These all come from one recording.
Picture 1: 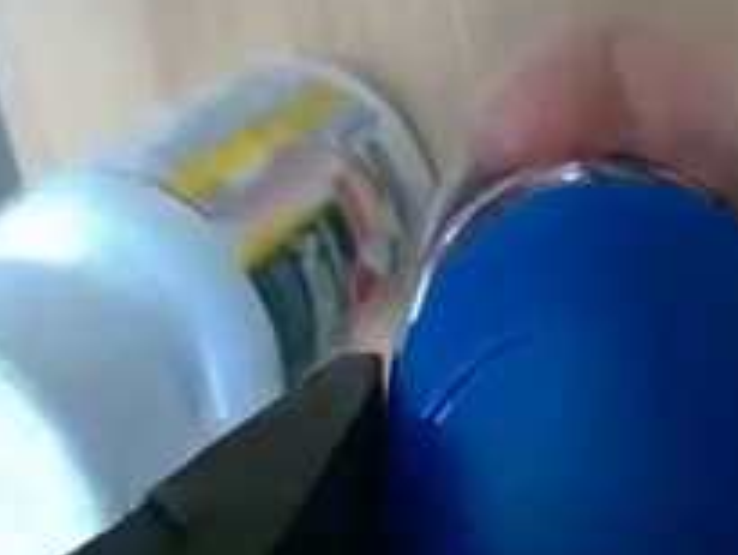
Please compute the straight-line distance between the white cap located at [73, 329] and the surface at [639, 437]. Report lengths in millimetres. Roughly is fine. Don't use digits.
Eighty-seven millimetres
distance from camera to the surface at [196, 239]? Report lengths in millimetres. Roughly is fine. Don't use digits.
One hundred sixty-one millimetres
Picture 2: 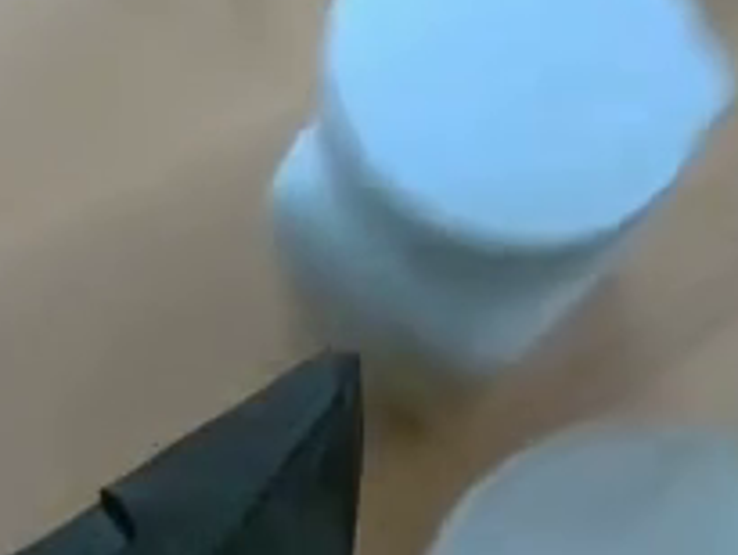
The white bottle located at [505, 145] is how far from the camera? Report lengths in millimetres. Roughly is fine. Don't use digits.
One hundred fifteen millimetres
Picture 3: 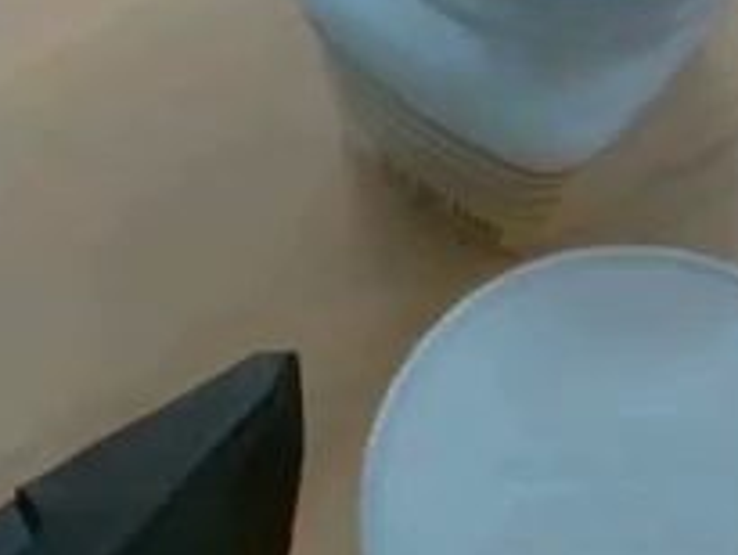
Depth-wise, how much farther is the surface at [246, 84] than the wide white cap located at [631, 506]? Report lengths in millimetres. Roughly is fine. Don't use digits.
Seventy-one millimetres
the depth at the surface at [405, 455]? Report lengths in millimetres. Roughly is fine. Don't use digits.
Ninety-five millimetres
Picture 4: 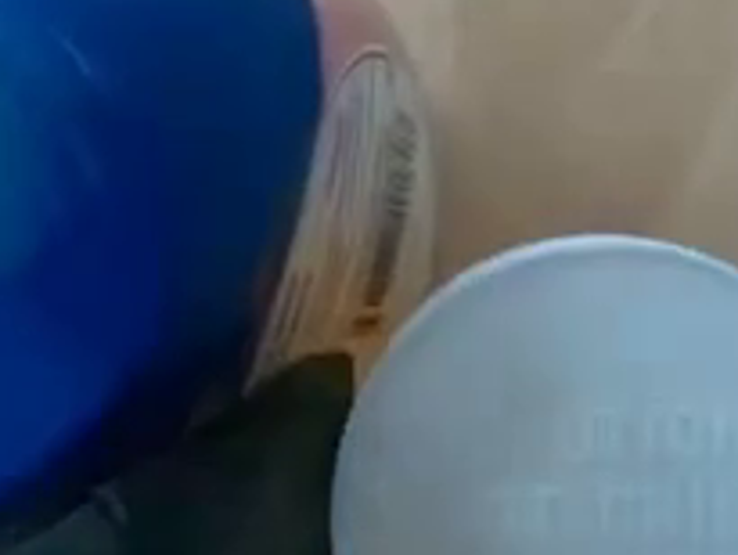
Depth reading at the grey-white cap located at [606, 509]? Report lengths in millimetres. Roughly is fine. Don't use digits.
Ninety-one millimetres
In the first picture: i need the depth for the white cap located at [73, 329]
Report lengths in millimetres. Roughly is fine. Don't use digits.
One hundred fifty millimetres
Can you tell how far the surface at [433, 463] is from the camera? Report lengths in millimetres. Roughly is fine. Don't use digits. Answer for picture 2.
One hundred eighty-three millimetres
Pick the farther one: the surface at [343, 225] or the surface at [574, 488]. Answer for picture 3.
The surface at [343, 225]
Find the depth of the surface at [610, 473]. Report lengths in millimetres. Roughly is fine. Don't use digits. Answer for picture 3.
Ninety-two millimetres
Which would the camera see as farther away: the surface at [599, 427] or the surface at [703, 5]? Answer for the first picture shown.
The surface at [703, 5]
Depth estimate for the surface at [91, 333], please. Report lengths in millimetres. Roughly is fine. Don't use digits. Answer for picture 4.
Eighty-eight millimetres
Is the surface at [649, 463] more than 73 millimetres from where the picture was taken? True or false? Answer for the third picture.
True
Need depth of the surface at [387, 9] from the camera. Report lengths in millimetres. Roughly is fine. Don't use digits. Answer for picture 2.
One hundred eighteen millimetres
